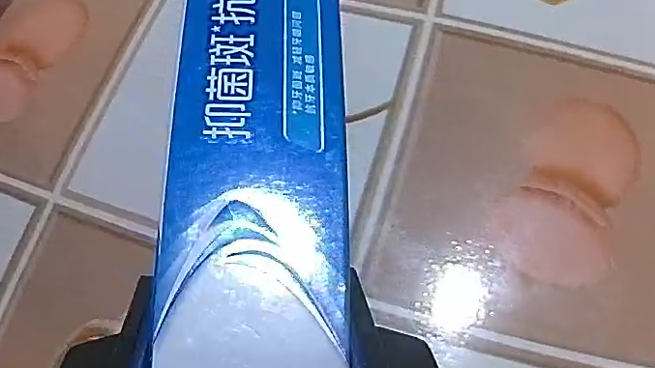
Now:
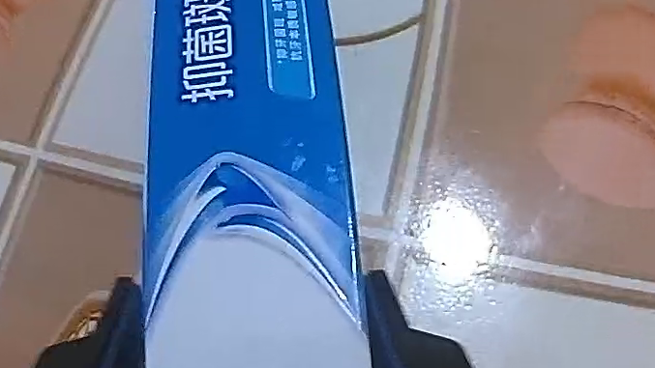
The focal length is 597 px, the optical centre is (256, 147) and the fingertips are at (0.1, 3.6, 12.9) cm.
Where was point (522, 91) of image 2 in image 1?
[474, 176]
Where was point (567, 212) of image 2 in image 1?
[500, 285]
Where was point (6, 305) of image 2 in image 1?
[17, 326]
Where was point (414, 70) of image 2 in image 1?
[378, 152]
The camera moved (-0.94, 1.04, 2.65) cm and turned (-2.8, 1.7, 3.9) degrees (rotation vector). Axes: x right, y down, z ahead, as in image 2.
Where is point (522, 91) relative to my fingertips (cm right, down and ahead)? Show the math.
Match in image 1: (474, 176)
Lens distortion: too large to triangulate
Depth ~ 13.9 cm
Right of the camera ~ 6.7 cm
Down from the camera ~ -1.4 cm
Offset = (right, down, depth) - fingertips = (6.7, -1.4, 13.9) - (0.1, 3.6, 12.9) = (6.6, -5.0, 1.0) cm
If I closed now, would that point be between the fingertips? no
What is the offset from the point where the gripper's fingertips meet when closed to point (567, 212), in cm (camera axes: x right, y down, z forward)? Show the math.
Match in image 1: (500, 285)
Lens distortion: too large to triangulate
Depth ~ 12.5 cm
Right of the camera ~ 7.2 cm
Down from the camera ~ 1.5 cm
Offset = (right, down, depth) - fingertips = (7.2, 1.5, 12.5) - (0.1, 3.6, 12.9) = (7.1, -2.1, -0.4) cm
If I closed now, would that point be between the fingertips? no
